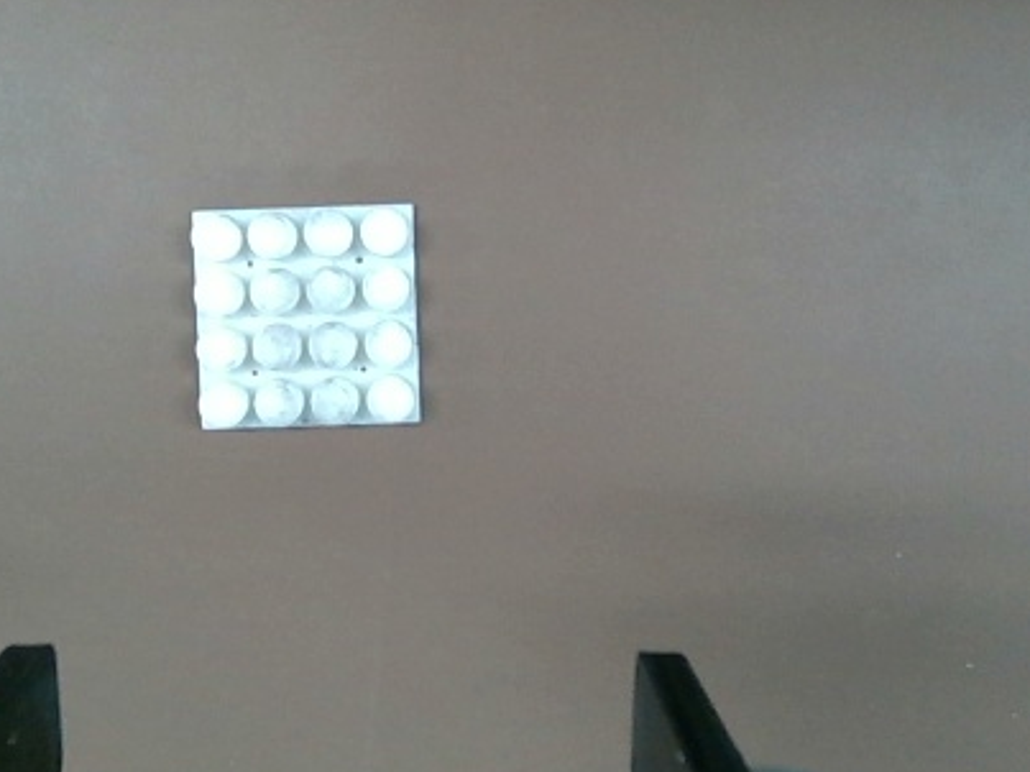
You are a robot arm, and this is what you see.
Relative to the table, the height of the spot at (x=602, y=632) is 0.0 inches.
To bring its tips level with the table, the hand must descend 16.4 inches.
